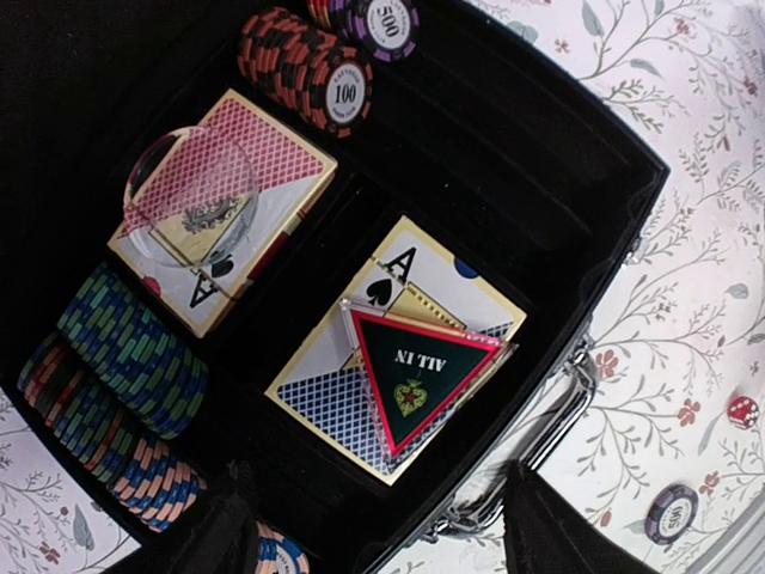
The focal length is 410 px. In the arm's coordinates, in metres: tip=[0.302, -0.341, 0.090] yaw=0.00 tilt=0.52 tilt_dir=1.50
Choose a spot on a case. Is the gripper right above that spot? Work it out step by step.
Case: at (482, 144)
Where the gripper would land: (374, 426)
Error right in the image ≈ 0.047 m
Error up in the image ≈ 0.115 m
Image right, in the arm's axes = (cos(yaw), sin(yaw)) = (cos(0.00), sin(0.00)) = (1.000, 0.000)
Image up, in the arm's axes = (-sin(yaw), cos(yaw)) = (0.000, 1.000)
Move = error right × image right + error up × image up = 0.047 × (1.000, 0.000) + 0.115 × (0.000, 1.000) = (0.047, 0.115) m
New position = tip + move = (0.302, -0.341) + (0.047, 0.115) = (0.349, -0.226) m
Length of the move = √(0.047² + 0.115²) = 0.124 m
Lined up (within 0.02 m)? 0.124 ≥ 0.02, so no
